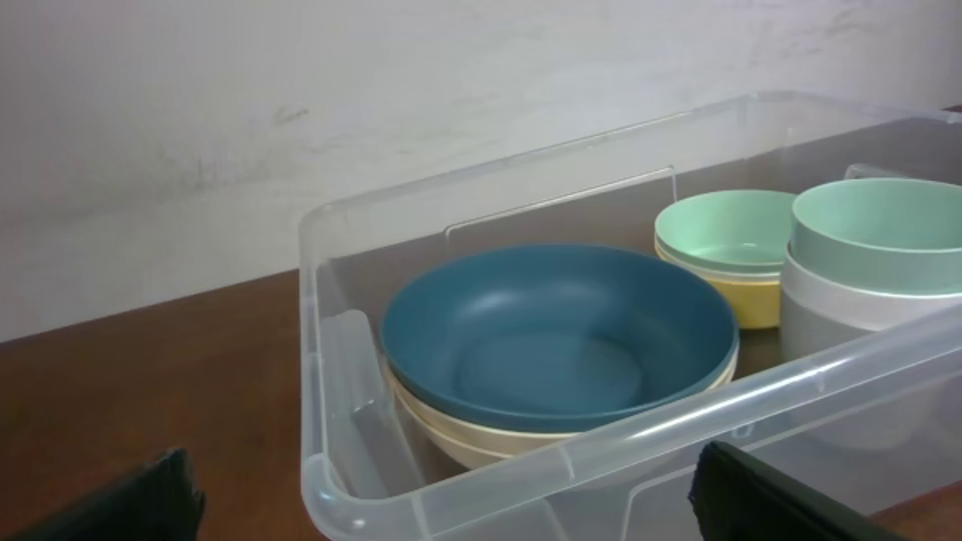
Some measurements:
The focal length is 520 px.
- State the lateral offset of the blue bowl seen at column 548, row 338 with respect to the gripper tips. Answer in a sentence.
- Measured sideways from the fingers, the position of the blue bowl seen at column 548, row 338 is 6.8cm right.
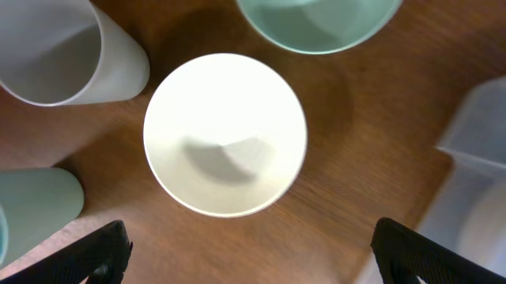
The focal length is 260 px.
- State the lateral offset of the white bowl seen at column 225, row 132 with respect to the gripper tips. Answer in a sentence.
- Measured sideways from the fingers, the position of the white bowl seen at column 225, row 132 is 2.5cm left.
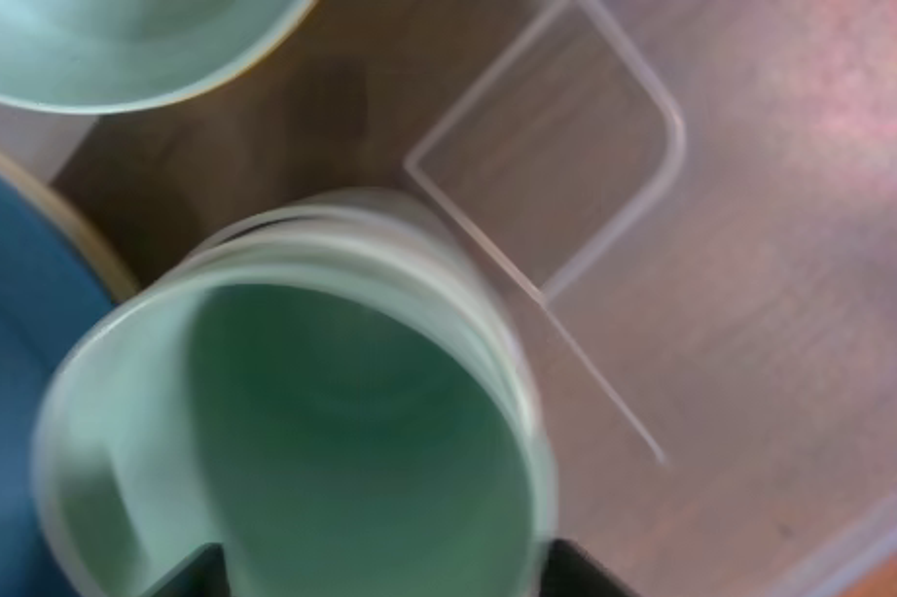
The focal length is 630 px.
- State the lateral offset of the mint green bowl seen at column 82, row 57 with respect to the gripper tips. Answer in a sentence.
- Measured sideways from the fingers, the position of the mint green bowl seen at column 82, row 57 is 7.7cm left.
